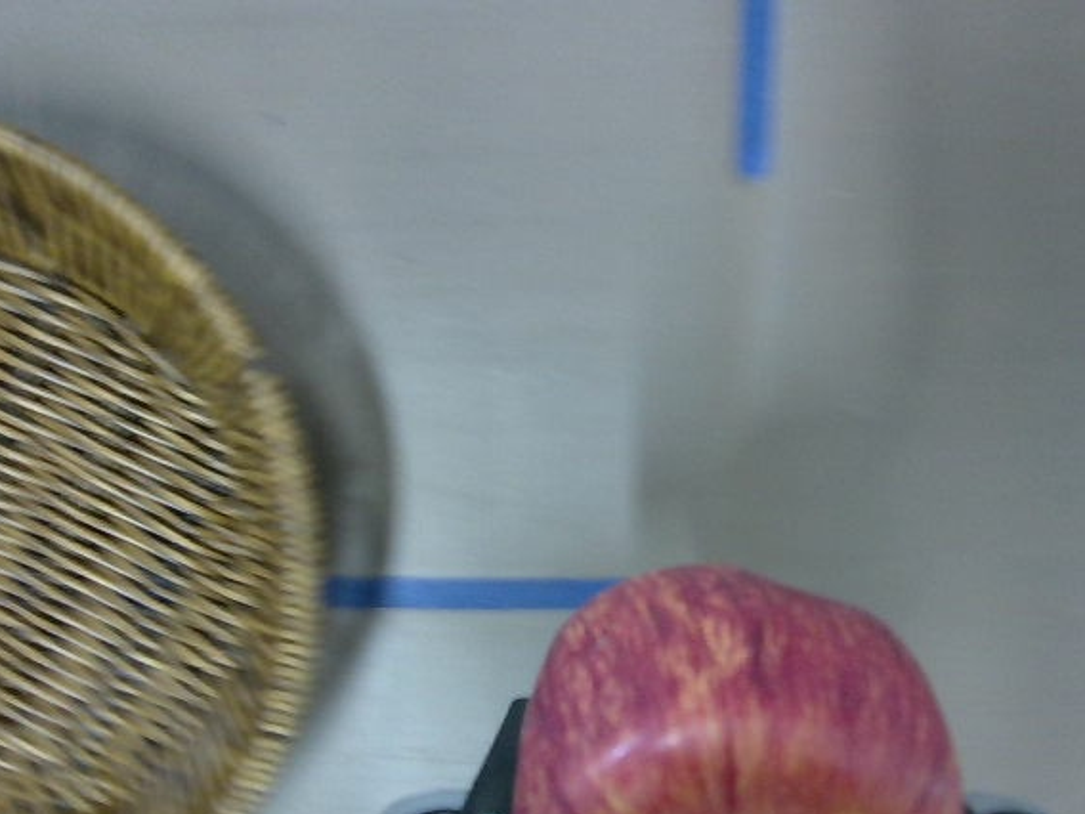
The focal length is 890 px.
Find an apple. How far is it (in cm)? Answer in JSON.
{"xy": [738, 753], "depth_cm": 10.3}
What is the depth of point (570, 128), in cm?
25.0
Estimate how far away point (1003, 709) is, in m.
0.267
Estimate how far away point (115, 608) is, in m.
0.271
